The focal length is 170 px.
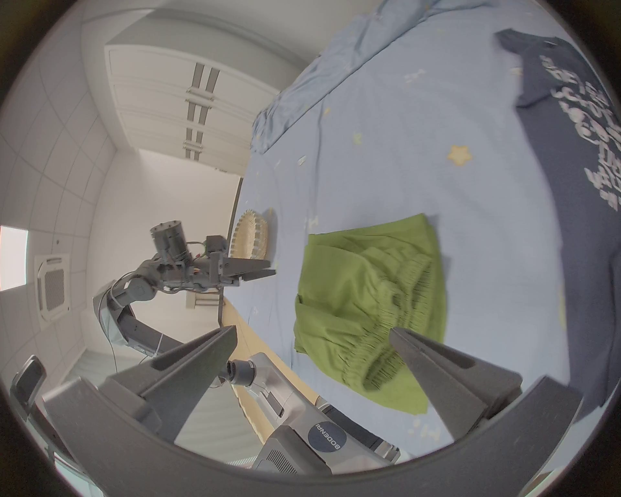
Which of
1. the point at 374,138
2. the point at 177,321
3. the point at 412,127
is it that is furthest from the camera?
the point at 177,321

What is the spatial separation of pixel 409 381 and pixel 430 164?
12.30 inches

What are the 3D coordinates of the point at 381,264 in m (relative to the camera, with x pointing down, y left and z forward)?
(0.024, -0.104, 0.233)

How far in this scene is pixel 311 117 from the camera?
0.531 meters

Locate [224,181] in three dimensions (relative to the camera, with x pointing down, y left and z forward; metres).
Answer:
(-1.419, 1.815, 3.196)

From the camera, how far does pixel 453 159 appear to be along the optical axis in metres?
0.176

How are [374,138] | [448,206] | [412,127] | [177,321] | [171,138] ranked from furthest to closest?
[177,321]
[171,138]
[374,138]
[412,127]
[448,206]

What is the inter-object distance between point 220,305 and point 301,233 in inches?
138.67

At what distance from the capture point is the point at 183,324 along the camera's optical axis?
8.990ft

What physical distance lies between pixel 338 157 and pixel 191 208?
3.532m

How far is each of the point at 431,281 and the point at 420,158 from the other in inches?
7.54

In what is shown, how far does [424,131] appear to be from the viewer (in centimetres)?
21.1

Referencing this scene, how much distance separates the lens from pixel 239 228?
0.742 m

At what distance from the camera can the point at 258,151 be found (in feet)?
3.053

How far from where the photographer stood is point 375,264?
0.780 ft

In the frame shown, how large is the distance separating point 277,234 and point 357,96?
484mm

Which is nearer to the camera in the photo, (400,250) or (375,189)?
(400,250)

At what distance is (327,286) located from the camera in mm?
282

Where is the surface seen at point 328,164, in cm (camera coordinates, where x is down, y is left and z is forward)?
(-21.5, -4.8, 40.5)

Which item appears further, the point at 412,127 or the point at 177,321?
the point at 177,321

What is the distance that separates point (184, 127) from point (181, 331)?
3568 mm

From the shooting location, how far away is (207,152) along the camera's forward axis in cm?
168.8

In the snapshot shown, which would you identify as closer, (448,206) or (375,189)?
(448,206)
